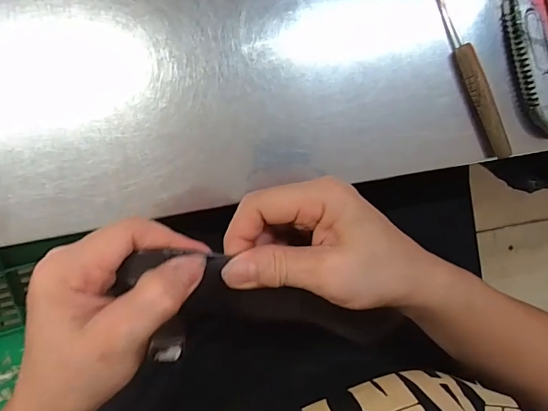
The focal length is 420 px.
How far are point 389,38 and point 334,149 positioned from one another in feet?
0.341

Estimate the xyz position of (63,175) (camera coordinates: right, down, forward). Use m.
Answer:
(-0.162, -0.024, 0.343)

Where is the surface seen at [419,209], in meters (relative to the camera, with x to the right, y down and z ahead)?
(0.209, 0.006, 0.574)

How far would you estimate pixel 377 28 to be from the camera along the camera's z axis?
1.113ft

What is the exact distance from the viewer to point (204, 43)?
337 mm

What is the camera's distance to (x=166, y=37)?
1.102 feet

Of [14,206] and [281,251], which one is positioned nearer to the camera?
[281,251]

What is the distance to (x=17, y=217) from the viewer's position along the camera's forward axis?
1.138 feet

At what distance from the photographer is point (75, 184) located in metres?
0.343

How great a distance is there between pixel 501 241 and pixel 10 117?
1248 millimetres

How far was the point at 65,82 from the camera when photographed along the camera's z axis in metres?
0.337

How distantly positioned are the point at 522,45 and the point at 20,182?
0.420 meters

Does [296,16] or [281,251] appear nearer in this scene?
[281,251]

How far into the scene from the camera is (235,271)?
0.228 metres

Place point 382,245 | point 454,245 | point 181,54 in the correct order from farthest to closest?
point 454,245 > point 181,54 > point 382,245

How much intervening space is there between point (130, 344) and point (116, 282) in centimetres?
3.5

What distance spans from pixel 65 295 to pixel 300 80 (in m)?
0.230

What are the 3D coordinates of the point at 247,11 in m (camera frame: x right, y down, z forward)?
(-0.020, -0.156, 0.335)

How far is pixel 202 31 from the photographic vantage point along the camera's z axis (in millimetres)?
337

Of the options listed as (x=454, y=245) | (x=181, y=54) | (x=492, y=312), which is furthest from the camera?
(x=454, y=245)

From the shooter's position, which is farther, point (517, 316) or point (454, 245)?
point (454, 245)

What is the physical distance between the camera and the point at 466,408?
20.6 cm
